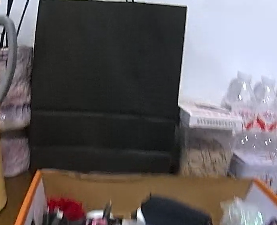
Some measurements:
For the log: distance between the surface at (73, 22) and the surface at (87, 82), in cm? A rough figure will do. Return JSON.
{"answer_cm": 11}

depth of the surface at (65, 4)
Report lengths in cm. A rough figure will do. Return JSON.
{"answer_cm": 48}

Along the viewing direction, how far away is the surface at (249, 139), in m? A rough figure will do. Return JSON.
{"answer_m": 0.63}

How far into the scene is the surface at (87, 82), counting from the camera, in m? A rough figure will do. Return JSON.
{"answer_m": 0.51}

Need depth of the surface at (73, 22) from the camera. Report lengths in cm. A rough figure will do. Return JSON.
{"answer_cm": 49}

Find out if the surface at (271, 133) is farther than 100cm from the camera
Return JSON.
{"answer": false}

